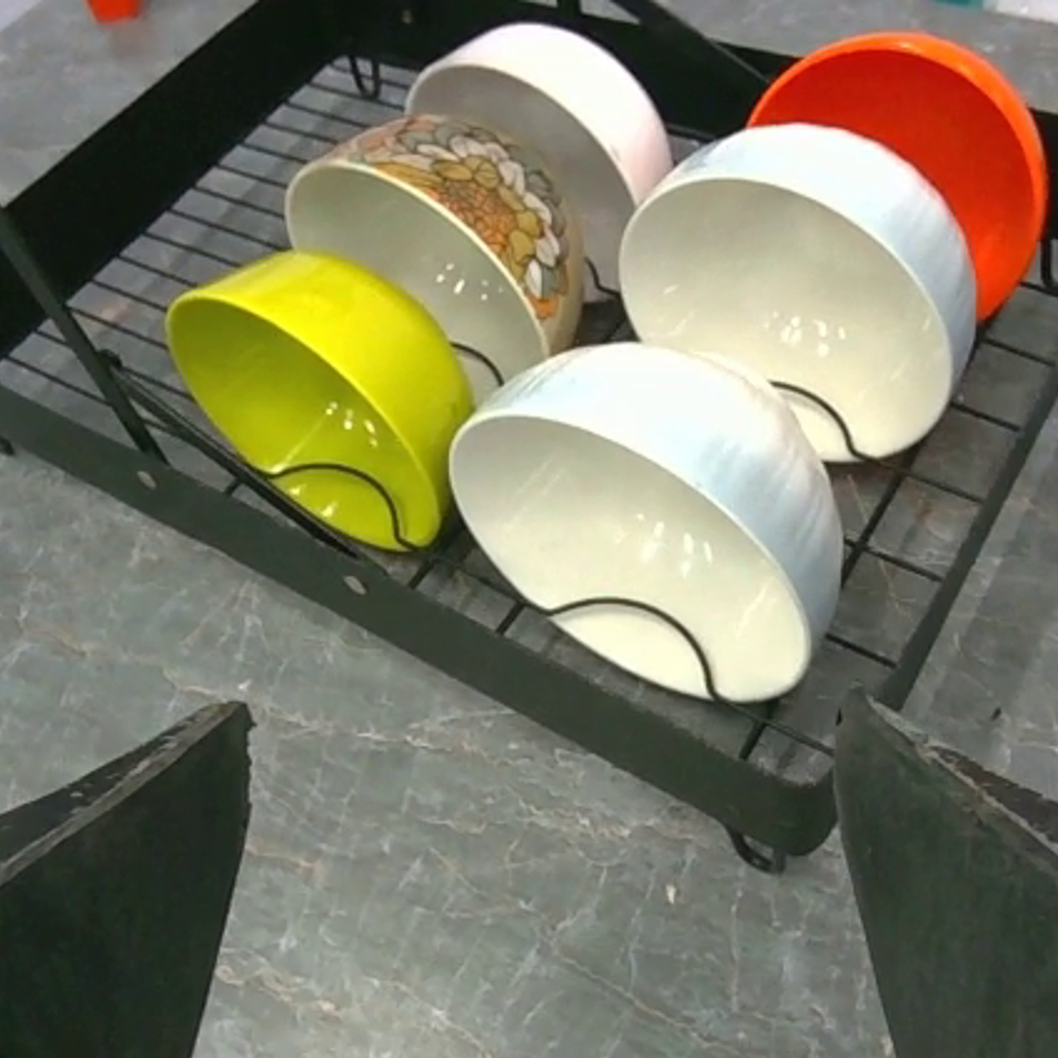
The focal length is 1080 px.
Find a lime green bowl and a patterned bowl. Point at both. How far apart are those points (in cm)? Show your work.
Lime green bowl: at (310, 310), depth ~ 32.1 cm
Patterned bowl: at (427, 200), depth ~ 33.3 cm
Offset across the image ~ 5.0 cm
Depth offset = 33.3 - 32.1 = 1.2 cm
Distance = sqrt(offset across the image**2 + depth offset**2) = sqrt(5.0**2 + 1.2**2) = 5.1 cm
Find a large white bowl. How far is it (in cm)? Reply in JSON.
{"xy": [530, 81], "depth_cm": 37.3}
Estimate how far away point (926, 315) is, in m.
0.314
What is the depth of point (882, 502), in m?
0.365
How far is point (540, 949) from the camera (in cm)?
32.4
